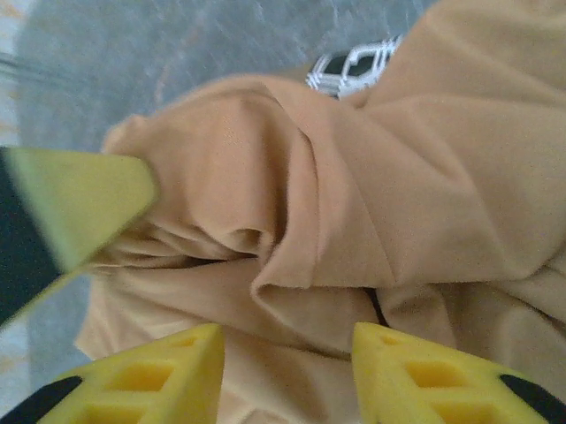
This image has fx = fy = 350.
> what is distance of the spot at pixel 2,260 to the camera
Its depth is about 88 mm.
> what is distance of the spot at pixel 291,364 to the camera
Its depth is about 120 mm.
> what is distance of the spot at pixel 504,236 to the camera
Its depth is about 102 mm.
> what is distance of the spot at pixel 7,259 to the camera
Its depth is about 89 mm.
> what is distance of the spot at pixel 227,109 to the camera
Its depth is about 109 mm.
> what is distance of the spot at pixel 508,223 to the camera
Its depth is about 103 mm.
